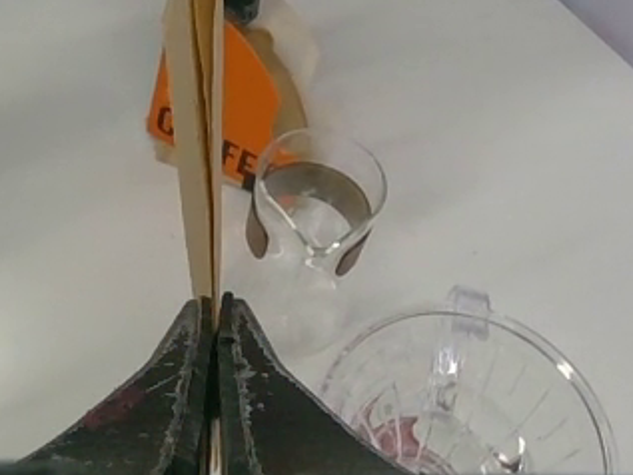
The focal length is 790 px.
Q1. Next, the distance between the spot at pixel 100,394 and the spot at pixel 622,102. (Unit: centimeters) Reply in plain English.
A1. Close to 53.0 cm.

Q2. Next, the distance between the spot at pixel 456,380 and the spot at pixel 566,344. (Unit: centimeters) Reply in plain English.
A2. Close to 28.1 cm.

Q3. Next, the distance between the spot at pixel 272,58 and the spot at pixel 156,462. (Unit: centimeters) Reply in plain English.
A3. Close to 50.1 cm.

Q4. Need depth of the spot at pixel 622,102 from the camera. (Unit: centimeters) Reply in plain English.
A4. I'd estimate 73.3 cm.

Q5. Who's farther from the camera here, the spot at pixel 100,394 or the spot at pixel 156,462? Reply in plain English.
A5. Looks like the spot at pixel 100,394.

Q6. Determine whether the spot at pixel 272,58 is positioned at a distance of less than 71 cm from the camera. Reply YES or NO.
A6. YES.

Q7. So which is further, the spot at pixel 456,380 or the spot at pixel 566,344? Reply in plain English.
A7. I think the spot at pixel 566,344.

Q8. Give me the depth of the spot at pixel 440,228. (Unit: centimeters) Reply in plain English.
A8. I'd estimate 60.6 cm.

